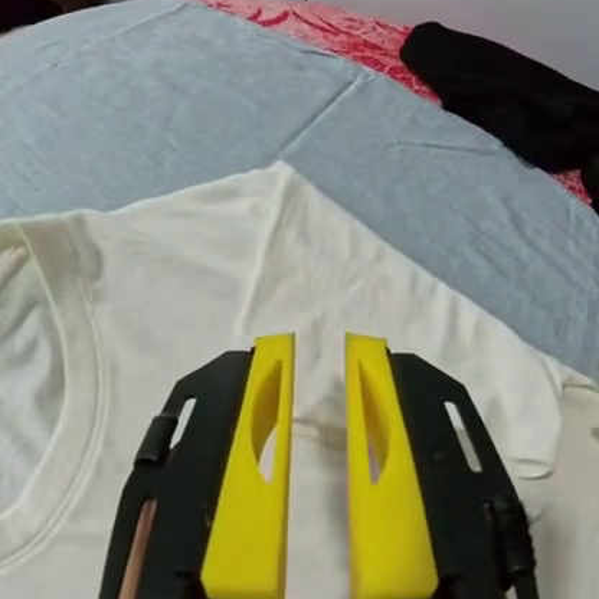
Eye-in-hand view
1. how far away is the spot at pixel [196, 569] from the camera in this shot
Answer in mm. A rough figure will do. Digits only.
58
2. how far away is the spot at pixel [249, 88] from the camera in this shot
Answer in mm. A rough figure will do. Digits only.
406
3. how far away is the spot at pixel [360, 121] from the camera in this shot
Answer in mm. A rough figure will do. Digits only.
410
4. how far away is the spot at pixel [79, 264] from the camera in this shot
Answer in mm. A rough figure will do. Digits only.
252
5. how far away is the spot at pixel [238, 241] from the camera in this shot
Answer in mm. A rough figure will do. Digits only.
283
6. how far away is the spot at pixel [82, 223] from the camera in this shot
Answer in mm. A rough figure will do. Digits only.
262
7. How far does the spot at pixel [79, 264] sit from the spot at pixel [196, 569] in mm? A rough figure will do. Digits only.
244
